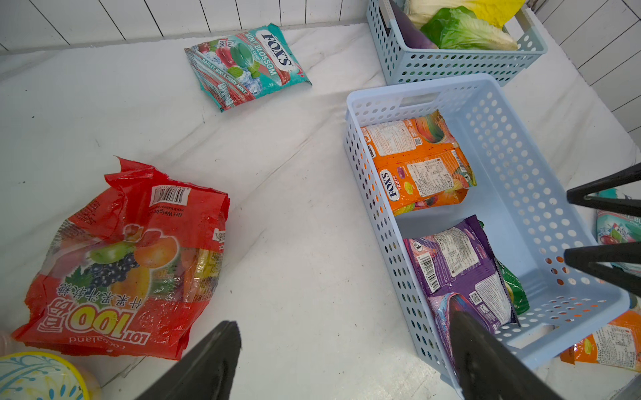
distance, fingertips to the red bag at (129, 256): 21.8 centimetres
